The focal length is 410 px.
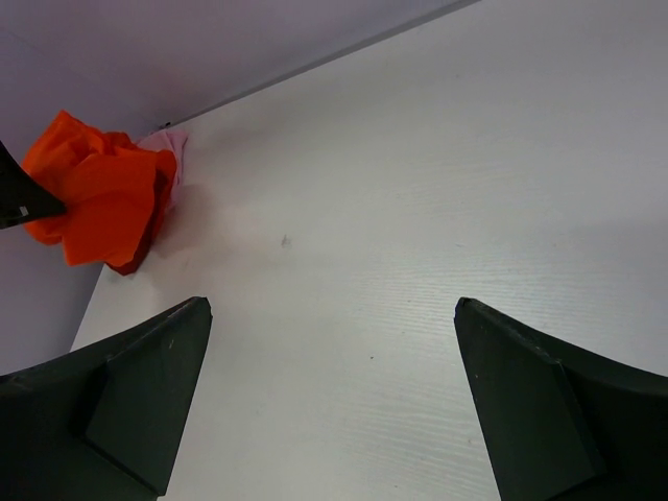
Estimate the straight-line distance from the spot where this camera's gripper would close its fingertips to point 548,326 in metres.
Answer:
0.18

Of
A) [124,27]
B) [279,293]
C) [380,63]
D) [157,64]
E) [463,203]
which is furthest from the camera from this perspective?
[157,64]

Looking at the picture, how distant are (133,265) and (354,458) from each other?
50.3cm

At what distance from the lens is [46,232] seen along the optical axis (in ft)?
1.59

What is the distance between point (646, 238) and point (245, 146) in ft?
1.61

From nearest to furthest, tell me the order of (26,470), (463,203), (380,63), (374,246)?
1. (26,470)
2. (463,203)
3. (374,246)
4. (380,63)

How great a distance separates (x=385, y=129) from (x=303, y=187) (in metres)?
0.12

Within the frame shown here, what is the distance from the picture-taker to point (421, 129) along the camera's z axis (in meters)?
0.40

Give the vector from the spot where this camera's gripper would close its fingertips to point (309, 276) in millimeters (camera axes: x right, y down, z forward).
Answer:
(-21, 7, 266)

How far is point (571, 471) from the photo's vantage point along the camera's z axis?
0.246 feet

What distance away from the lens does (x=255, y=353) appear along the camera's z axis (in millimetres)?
423

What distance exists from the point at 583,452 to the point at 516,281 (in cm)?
23.3

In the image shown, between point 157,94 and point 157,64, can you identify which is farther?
point 157,94

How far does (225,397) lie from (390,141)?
313mm

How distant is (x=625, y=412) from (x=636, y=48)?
1.120 feet

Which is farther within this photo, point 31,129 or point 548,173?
point 31,129

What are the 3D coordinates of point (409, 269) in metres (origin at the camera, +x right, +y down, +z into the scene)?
(0.066, 0.017, 0.345)

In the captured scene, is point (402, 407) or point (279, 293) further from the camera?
point (279, 293)

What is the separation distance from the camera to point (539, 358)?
0.09 m

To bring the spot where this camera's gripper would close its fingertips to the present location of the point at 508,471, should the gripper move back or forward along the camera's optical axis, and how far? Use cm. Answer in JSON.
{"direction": "back", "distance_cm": 4.6}

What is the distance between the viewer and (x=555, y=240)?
0.921ft

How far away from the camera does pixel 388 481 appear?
11.38 inches

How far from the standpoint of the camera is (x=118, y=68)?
2.367ft

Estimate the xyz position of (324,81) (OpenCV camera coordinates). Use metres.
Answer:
(-0.008, -0.217, 0.534)

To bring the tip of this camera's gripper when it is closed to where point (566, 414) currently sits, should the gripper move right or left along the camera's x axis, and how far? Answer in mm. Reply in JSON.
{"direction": "right", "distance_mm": 44}

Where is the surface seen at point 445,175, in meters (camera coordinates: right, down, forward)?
(0.100, -0.064, 0.359)

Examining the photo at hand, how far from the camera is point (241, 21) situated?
55.7cm
